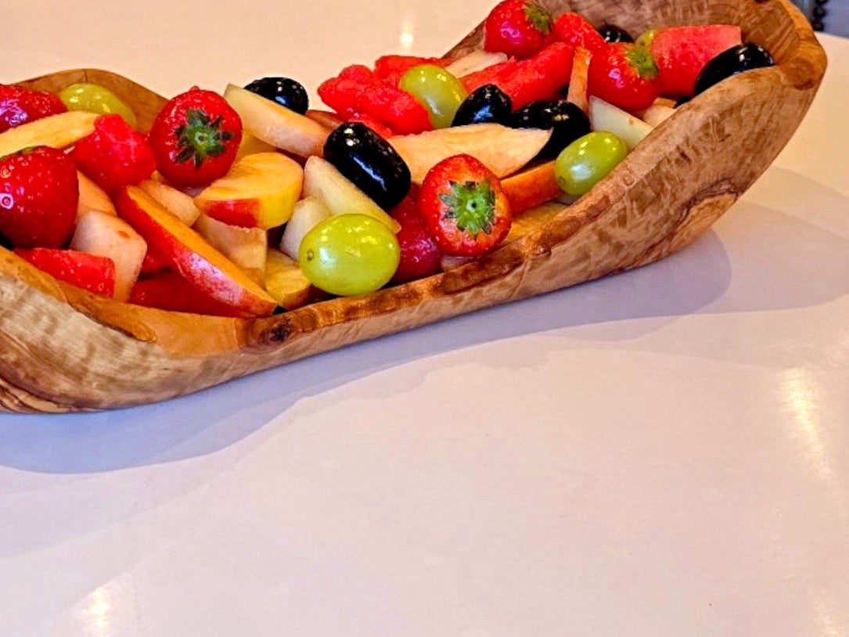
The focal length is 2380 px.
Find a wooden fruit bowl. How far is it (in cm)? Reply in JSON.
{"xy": [150, 353], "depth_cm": 61.4}
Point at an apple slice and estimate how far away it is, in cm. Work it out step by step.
Pixel: (473, 144)
Edge pixels: (394, 149), (546, 142)
Span in the image = sqrt((546 - 394)**2 + (149 - 142)**2) = 152 px
Real span ~ 4.6 cm
Depth = focal length * real span / span in the image = 2380 * 4.6 / 152 = 72.0 cm
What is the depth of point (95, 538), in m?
0.581
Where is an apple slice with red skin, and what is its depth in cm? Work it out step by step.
Pixel: (192, 255)
Edge pixels: (116, 194), (267, 314)
Span in the image = sqrt((267 - 116)**2 + (314 - 194)**2) = 193 px
Real span ~ 5.3 cm
Depth = focal length * real span / span in the image = 2380 * 5.3 / 193 = 65.4 cm
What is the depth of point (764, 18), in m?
0.790
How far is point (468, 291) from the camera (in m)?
0.680
